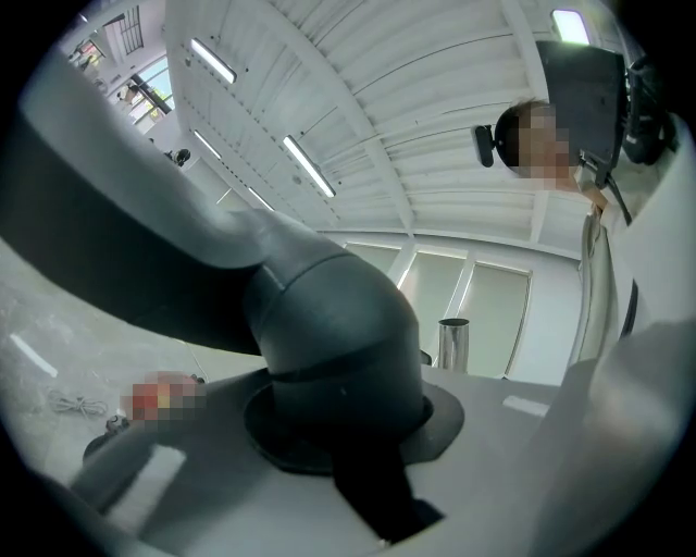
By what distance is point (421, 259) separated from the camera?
96.71 inches

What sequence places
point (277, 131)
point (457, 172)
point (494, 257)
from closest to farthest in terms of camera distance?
1. point (457, 172)
2. point (494, 257)
3. point (277, 131)

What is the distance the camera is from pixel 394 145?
5.253 feet

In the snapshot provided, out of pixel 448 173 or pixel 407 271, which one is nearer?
pixel 448 173

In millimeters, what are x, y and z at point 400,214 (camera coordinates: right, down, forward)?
(814, -918, 2306)

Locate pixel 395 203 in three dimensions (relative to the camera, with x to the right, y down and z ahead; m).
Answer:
(0.694, -1.024, 2.164)

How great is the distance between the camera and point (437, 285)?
2.110 m

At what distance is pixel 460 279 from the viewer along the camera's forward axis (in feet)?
6.132

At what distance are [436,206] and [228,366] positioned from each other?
311.1cm

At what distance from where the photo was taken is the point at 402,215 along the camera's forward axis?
231.7cm

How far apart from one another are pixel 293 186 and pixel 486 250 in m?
4.128

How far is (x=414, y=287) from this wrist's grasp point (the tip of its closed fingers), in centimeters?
239.2

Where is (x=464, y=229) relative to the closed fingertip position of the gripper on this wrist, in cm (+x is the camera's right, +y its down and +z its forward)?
(161.2, -69.7, 180.2)

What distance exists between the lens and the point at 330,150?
2.163m

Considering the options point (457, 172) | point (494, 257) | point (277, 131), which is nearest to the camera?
point (457, 172)

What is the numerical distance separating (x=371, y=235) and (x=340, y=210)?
0.913 m

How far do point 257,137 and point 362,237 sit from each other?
312.8 cm

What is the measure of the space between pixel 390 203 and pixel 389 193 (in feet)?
1.537

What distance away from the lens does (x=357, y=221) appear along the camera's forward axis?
3.531 meters

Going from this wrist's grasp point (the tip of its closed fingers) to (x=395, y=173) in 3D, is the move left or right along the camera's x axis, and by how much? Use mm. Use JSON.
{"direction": "right", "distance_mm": 647}

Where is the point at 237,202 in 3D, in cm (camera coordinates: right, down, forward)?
(-422.5, -284.5, 537.6)

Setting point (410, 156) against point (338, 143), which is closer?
point (410, 156)

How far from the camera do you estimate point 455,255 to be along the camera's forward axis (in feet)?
7.039

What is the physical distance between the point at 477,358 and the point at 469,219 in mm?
1735

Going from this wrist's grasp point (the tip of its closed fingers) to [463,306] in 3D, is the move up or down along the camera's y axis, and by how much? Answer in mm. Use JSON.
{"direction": "down", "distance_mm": 323}

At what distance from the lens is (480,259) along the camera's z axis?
1.865 metres
